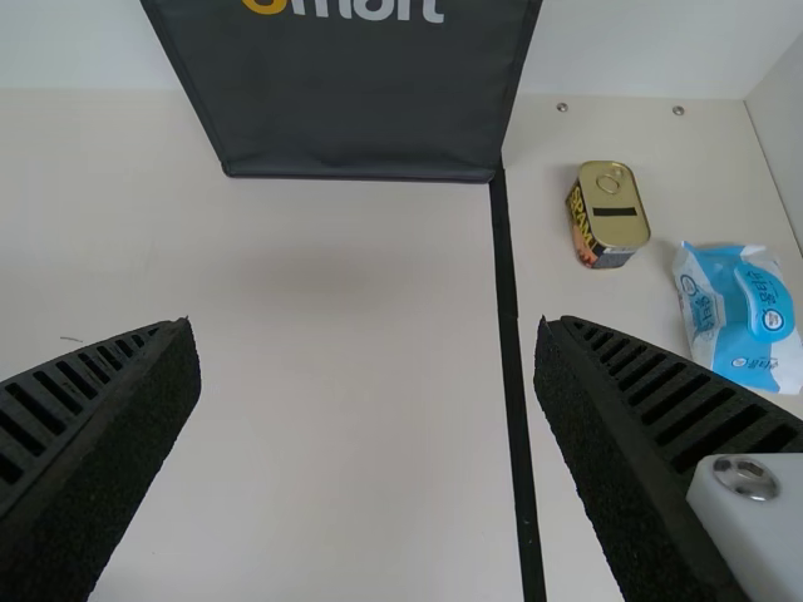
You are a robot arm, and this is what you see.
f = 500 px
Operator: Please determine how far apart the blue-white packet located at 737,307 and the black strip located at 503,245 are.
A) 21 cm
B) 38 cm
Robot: A
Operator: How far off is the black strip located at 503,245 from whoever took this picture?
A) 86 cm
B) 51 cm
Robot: B
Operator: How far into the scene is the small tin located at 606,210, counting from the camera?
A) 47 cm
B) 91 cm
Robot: A
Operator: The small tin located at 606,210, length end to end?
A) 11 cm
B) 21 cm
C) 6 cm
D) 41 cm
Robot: A
